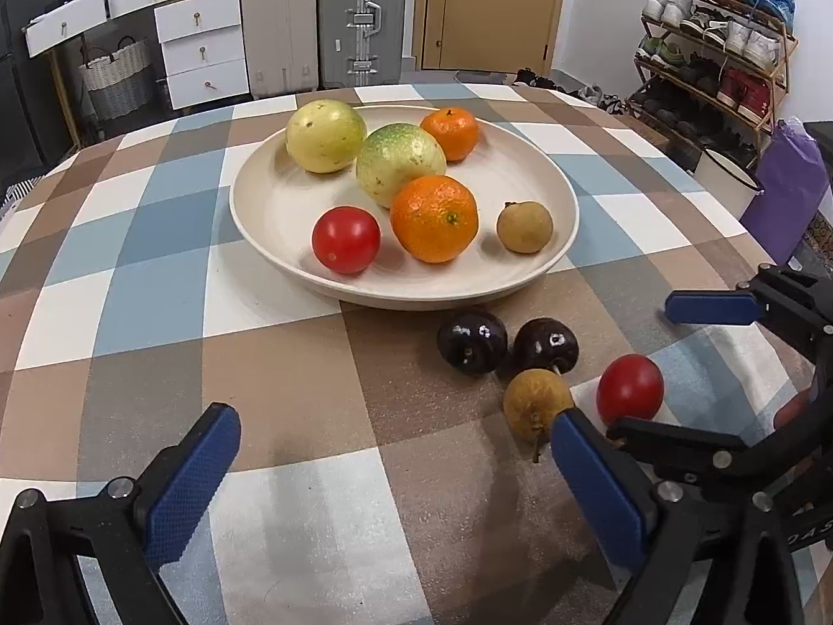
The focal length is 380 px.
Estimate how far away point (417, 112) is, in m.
0.273
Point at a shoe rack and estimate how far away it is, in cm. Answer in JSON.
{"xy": [641, 63], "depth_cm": 126.0}
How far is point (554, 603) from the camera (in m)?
0.092
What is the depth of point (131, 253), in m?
0.194
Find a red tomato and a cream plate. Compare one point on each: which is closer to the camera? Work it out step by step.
Red tomato: pixel (347, 234), depth ≈ 16.8 cm
Cream plate: pixel (278, 203), depth ≈ 21.8 cm
Depths: 16.8 < 21.8
Answer: red tomato
